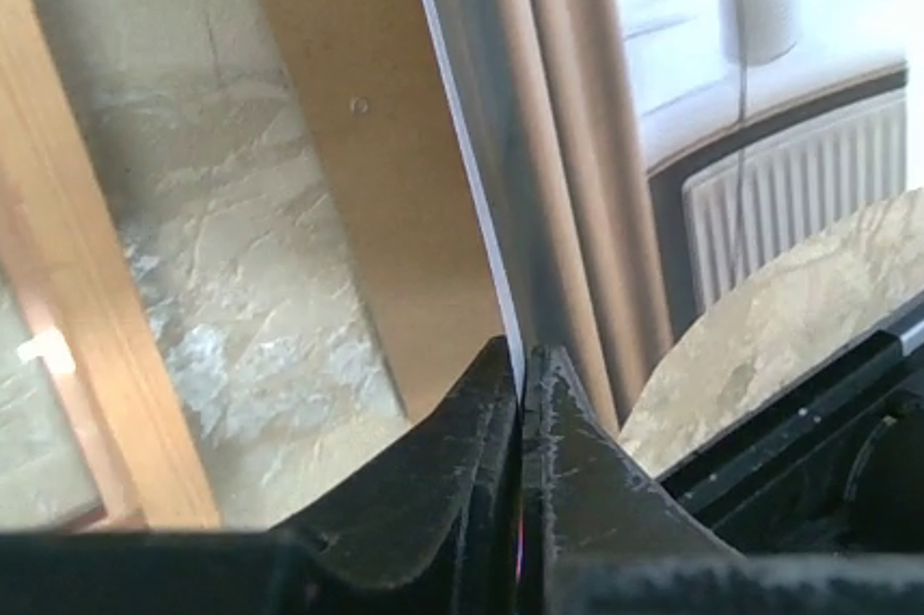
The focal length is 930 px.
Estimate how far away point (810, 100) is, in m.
0.310
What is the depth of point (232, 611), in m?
0.032
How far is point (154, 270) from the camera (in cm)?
20.4
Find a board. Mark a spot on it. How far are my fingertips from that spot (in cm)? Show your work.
Where the fingertips would meet: at (527, 361), depth ~ 14.8 cm
Board: at (296, 7), depth ~ 20.8 cm
Ahead = object depth - fingertip depth = 20.8 - 14.8 = 6.0 cm
Right of the fingertips ~ -5.5 cm
Down from the fingertips ~ -7.0 cm
Total distance = sqrt(ahead**2 + right**2 + down**2) = sqrt(6.0**2 + (-5.5)**2 + (-7.0)**2) = 10.7 cm
